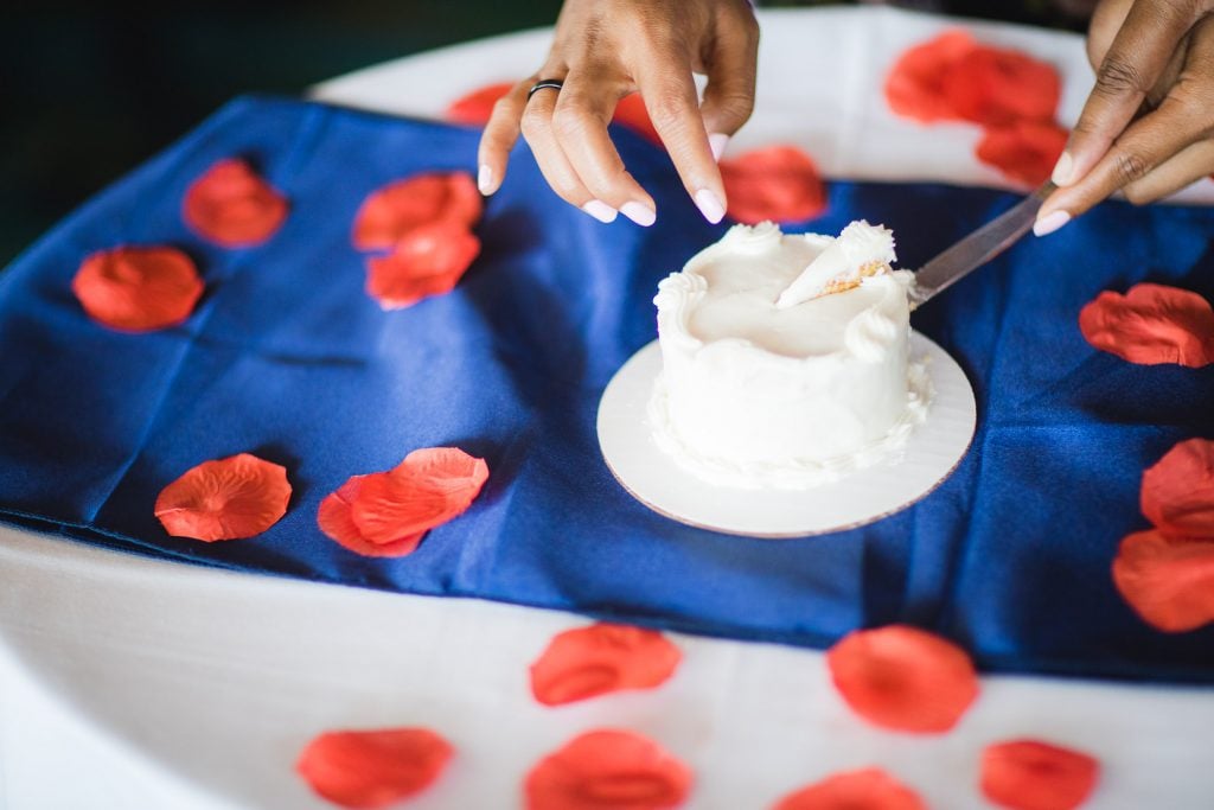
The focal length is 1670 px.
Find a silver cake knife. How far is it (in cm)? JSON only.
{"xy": [977, 248], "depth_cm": 73.1}
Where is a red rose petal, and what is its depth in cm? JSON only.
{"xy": [903, 677], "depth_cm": 58.2}
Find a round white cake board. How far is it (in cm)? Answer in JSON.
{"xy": [785, 503], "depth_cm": 64.1}
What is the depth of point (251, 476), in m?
0.703
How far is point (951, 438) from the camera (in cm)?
66.2
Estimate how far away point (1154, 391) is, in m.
0.679
